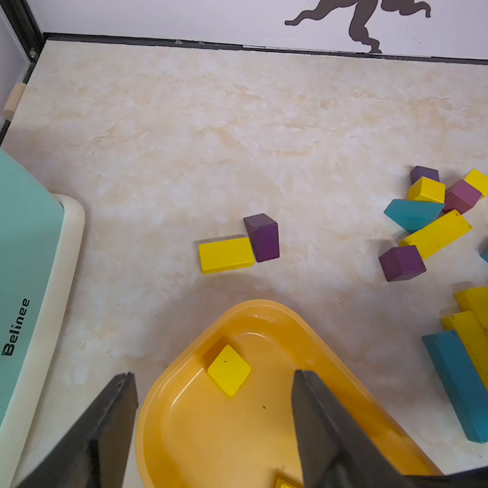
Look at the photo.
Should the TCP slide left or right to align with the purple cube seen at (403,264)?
right
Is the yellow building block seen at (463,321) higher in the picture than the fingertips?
yes
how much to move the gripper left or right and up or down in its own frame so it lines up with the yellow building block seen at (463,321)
right: 26.7cm and down: 13.3cm
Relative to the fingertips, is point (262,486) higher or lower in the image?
lower
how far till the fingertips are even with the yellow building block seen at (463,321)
16.8cm
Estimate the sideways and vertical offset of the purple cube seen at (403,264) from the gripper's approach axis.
right: 20.9cm and down: 8.7cm
